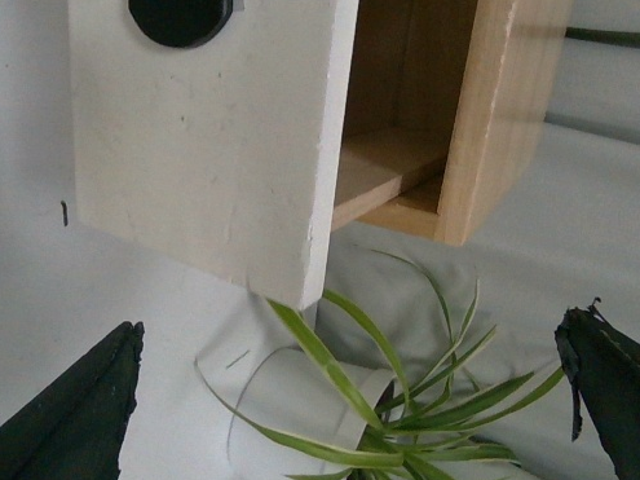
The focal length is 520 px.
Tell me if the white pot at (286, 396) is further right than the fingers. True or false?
false

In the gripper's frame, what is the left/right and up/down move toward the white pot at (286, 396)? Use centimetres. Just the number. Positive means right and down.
-1.1, 32.7

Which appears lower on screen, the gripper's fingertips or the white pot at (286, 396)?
the white pot at (286, 396)

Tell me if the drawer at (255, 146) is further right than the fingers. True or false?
false

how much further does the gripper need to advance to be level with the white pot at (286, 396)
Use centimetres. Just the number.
26.0

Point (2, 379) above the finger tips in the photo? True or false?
false

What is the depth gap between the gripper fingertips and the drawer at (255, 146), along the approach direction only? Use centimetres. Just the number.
2.7

